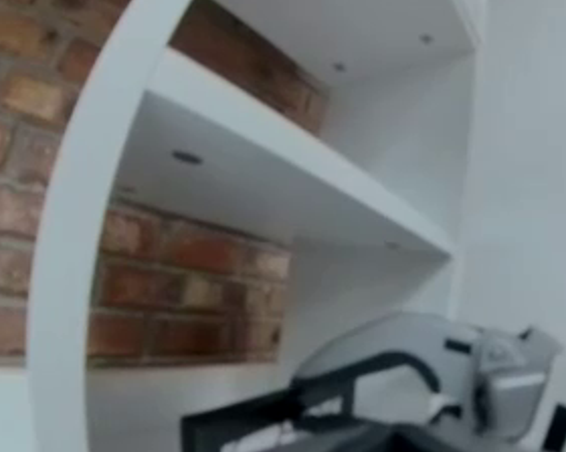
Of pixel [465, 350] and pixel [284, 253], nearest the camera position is pixel [465, 350].
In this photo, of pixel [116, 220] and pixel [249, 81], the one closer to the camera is pixel [116, 220].
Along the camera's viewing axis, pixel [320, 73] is forty-two centimetres out.
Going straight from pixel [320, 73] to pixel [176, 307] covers thirty-seven centimetres.
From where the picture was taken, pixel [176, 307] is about forty-one centimetres away.
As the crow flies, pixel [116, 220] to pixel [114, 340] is fourteen centimetres.
